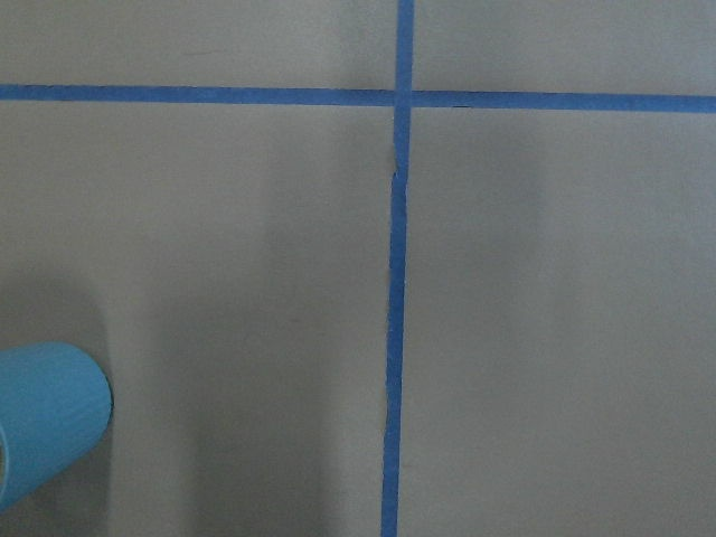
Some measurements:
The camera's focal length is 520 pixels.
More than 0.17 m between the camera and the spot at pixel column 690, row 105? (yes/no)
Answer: yes
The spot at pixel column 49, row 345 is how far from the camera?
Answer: Its depth is about 0.312 m.
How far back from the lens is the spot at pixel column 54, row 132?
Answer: About 0.328 m from the camera.
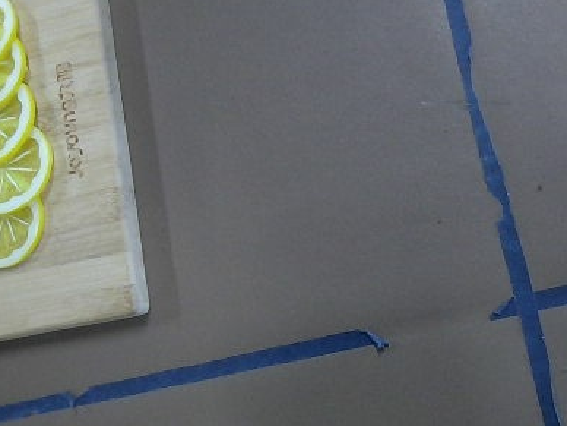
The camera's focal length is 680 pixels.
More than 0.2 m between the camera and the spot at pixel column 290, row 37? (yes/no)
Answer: yes
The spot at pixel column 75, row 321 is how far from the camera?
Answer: Its depth is about 0.400 m.
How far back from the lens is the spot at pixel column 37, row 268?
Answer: About 0.410 m from the camera.
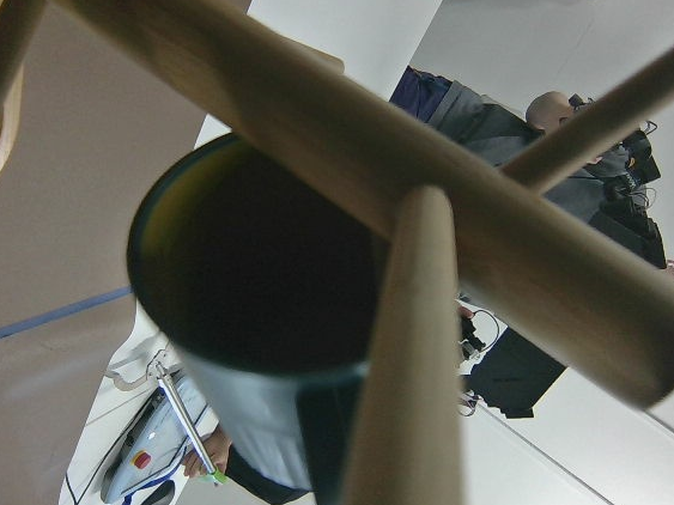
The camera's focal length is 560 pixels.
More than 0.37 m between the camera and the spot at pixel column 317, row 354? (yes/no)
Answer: no
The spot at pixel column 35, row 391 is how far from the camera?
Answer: Its depth is about 0.477 m.
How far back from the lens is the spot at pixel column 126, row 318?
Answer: About 0.530 m from the camera.
